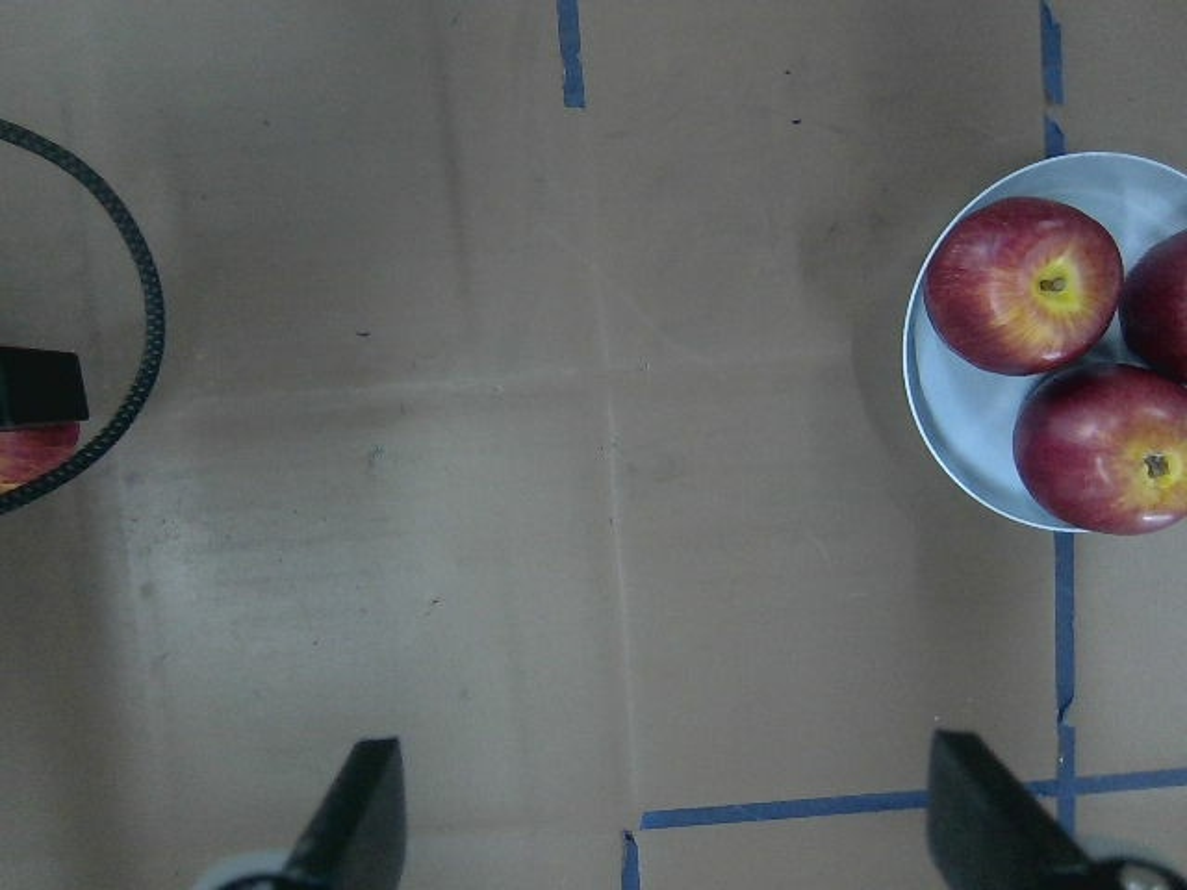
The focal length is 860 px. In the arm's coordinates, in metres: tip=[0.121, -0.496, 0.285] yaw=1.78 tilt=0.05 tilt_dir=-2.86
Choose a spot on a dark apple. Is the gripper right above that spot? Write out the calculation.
Dark apple: at (1156, 282)
Where the gripper would land: (625, 535)
Offset right in the picture ≈ 0.238 m
Offset up in the picture ≈ 0.118 m
Picture right, in the arm's axes = (cos(yaw), sin(yaw)) = (cos(1.78), sin(1.78)) = (-0.208, 0.978)
Picture up, in the arm's axes = (-sin(yaw), cos(yaw)) = (-0.978, -0.208)
Move = offset right × picture right + offset up × picture up = 0.238 × (-0.208, 0.978) + 0.118 × (-0.978, -0.208) = (-0.165, 0.208) m
Target = tip + move = (0.121, -0.496) + (-0.165, 0.208) = (-0.044, -0.288) m
Length of the move = √((-0.165)² + 0.208²) = 0.265 m
Lined up (within 0.02 m)? 0.265 ≥ 0.02, so no
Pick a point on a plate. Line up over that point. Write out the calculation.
Plate: at (967, 406)
Where the gripper would land: (625, 535)
Offset right in the picture ≈ 0.168 m
Offset up in the picture ≈ 0.064 m
Picture right, in the arm's axes = (cos(yaw), sin(yaw)) = (cos(1.78), sin(1.78)) = (-0.208, 0.978)
Picture up, in the arm's axes = (-sin(yaw), cos(yaw)) = (-0.978, -0.208)
Move = offset right × picture right + offset up × picture up = 0.168 × (-0.208, 0.978) + 0.064 × (-0.978, -0.208) = (-0.098, 0.151) m
Target = tip + move = (0.121, -0.496) + (-0.098, 0.151) = (0.023, -0.345) m
Length of the move = √((-0.098)² + 0.151²) = 0.180 m
Lined up to begin with (within 0.02 m)? 0.180 ≥ 0.02, so no
